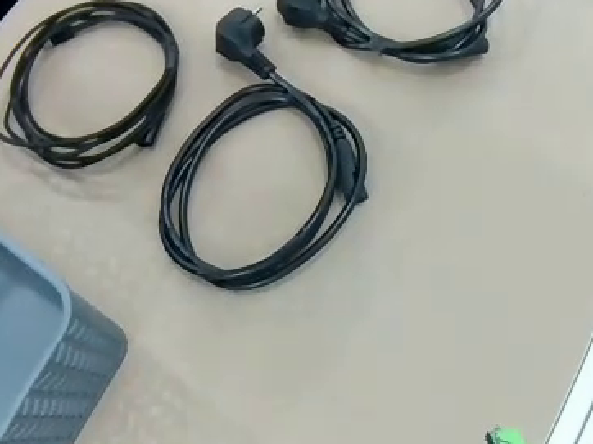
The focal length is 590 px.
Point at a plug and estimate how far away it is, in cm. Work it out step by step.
Pixel: (238, 31)
Opposite edges: (217, 52), (263, 40)
Apparent size = sqrt((263 - 217)^2 + (52 - 40)^2) = 48 px
True size: about 3.8 cm
Distance = focal length * true size / apparent size = 590 * 3.8 / 48 = 46.7 cm
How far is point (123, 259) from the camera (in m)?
0.429
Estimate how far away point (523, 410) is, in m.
0.403
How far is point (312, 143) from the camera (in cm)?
45.0
